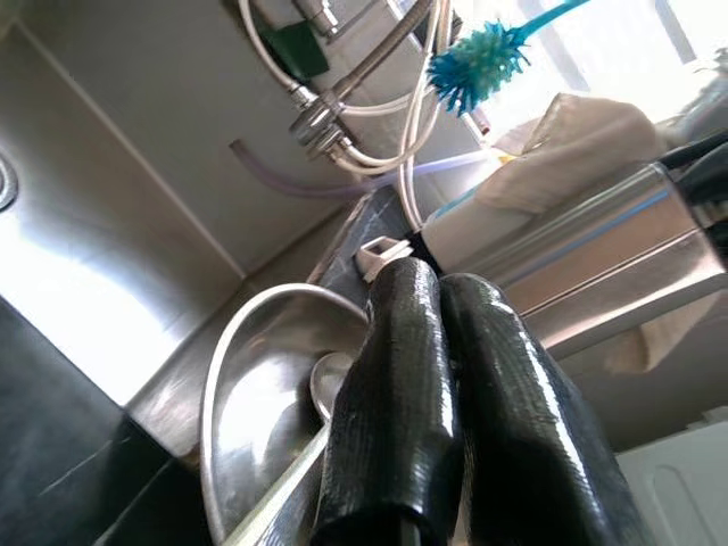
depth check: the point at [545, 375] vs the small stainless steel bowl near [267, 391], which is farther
The small stainless steel bowl near [267, 391]
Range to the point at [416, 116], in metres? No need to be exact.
Roughly 0.49 metres
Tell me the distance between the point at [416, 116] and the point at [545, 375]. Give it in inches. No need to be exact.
Roughly 18 inches
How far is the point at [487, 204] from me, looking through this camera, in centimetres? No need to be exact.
Roughly 45 centimetres
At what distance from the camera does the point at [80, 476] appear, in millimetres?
Roughly 146 millimetres
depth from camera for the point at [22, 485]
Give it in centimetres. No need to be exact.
Roughly 13 centimetres
